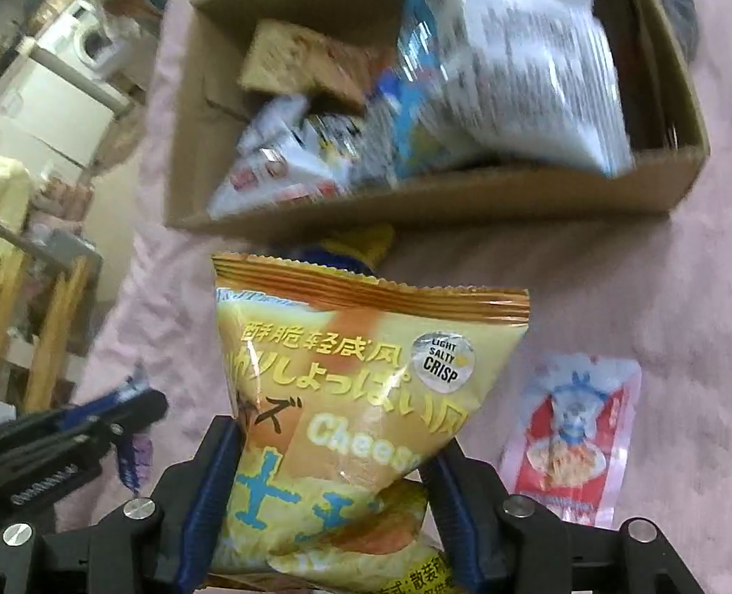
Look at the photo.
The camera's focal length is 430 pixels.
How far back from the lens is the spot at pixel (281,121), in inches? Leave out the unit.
10.6

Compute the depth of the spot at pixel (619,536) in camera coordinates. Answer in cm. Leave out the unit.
6.5

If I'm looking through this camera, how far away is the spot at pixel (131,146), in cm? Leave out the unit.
194.8

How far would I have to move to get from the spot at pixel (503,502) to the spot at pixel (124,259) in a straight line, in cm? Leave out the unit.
168.7

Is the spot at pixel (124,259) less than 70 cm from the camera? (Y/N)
N

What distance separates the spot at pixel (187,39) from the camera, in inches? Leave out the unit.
10.0

